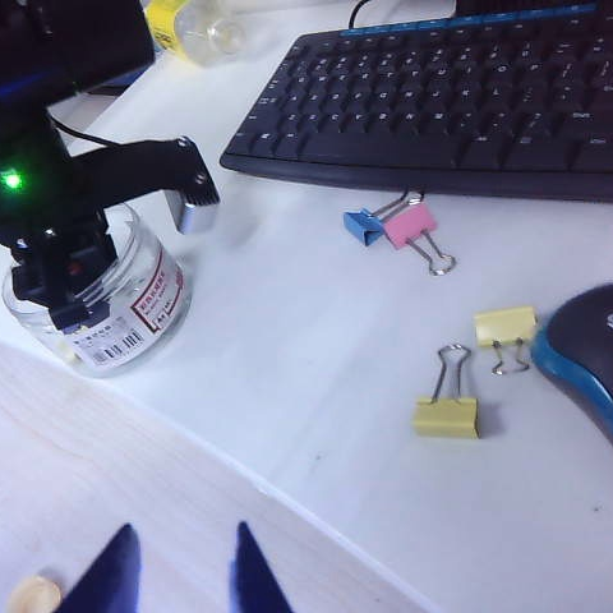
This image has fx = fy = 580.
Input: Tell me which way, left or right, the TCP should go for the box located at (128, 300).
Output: Left, that's it.
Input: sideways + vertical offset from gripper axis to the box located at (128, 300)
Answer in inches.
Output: In the tool frame, pointing the fingers straight at the box located at (128, 300) calls for a shift of 2.5 in to the left and 3.7 in down.
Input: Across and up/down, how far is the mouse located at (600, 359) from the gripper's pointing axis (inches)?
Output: It's 5.3 in to the right and 1.8 in down.
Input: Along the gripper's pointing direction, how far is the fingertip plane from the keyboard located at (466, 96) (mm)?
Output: The keyboard located at (466, 96): 307 mm.
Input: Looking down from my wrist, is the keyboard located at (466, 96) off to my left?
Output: no
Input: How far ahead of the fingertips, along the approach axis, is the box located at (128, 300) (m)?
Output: About 0.227 m, forward only.
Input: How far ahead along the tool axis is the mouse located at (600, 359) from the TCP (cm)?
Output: Looks like 11.0 cm.
